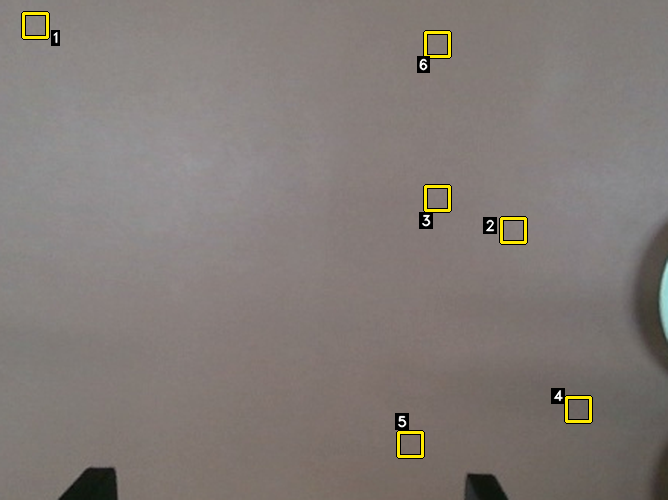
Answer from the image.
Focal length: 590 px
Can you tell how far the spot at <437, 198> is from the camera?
573 millimeters
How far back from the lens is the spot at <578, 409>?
575 millimeters
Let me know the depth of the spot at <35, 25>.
586 millimeters
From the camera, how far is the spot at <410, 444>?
586 millimeters
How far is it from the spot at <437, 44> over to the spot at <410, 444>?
391 millimeters
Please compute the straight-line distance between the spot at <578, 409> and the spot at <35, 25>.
657 millimeters
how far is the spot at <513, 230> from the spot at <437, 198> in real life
79 millimeters
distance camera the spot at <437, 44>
567 millimeters
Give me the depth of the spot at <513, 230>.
570 millimeters
